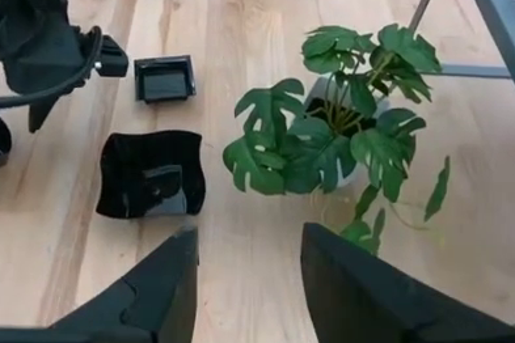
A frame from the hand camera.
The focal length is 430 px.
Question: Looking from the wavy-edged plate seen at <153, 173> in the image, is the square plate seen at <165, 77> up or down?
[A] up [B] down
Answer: A

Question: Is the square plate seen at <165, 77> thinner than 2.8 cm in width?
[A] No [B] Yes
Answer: A

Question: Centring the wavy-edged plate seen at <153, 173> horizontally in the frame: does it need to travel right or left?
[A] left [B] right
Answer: B

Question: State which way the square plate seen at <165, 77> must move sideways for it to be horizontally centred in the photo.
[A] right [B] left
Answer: A

